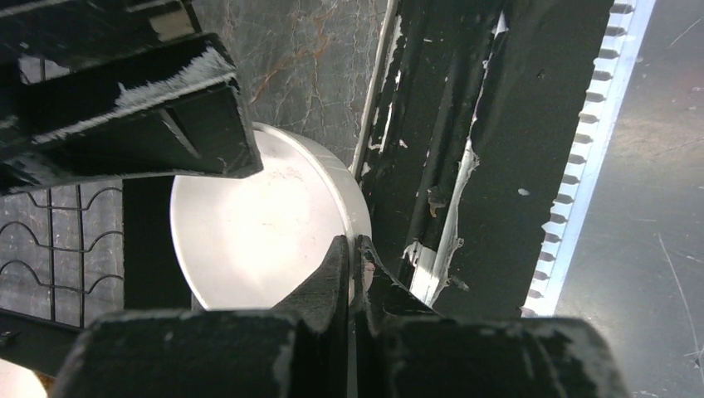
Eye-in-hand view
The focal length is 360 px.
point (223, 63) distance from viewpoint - 0.10 m
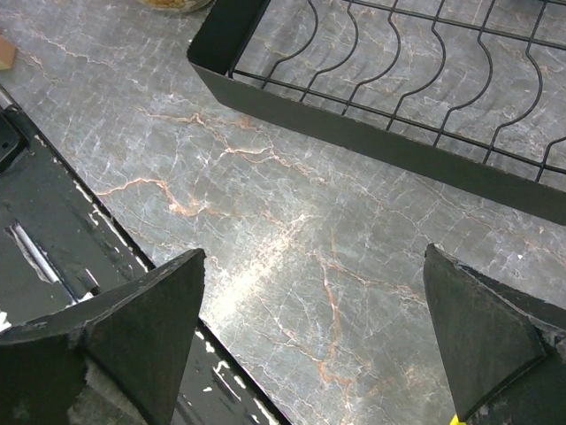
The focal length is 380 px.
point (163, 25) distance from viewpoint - 0.38 m
